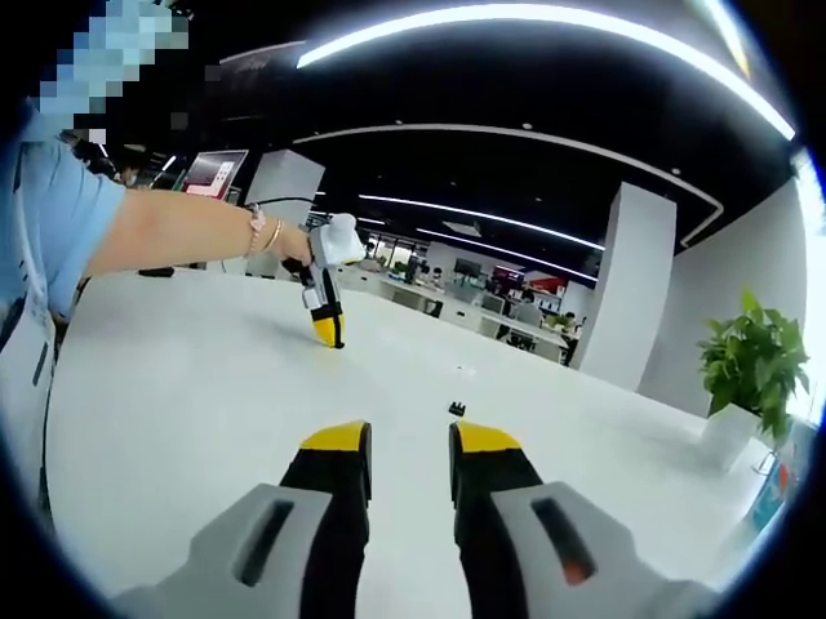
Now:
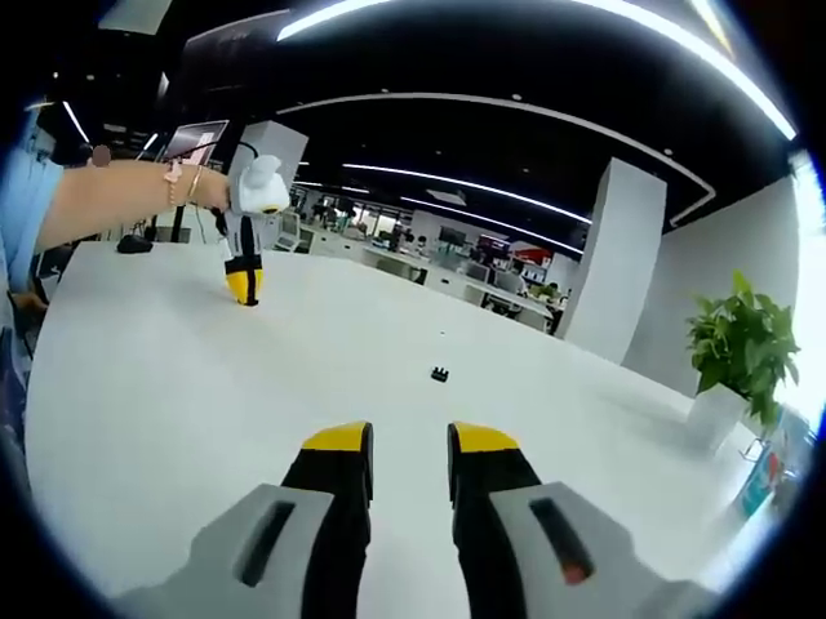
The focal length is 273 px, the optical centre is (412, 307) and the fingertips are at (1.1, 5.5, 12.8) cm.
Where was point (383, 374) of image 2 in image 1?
[402, 407]
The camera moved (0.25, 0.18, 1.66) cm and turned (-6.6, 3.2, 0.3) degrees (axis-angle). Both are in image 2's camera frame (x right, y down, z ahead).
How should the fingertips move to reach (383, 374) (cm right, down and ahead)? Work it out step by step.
Same point in image 1: (402, 407)
Lens distortion: small
Without the rotation = (402, 407) rotated by (6.6, -3.2, -0.3) degrees = (388, 373)
Shift in x = 388 − 383 = 5 px, too small to triangulate
Depth ≈ 29.7 cm
Right of the camera ≈ -3.2 cm
Down from the camera ≈ 7.5 cm
From the fingertips = (right, down, depth) − fingertips = (-3.2, 7.5, 29.7) − (1.1, 5.5, 12.8) = (-4.3, 2.0, 16.9) cm
Would the fingertips close on that exact spot? no
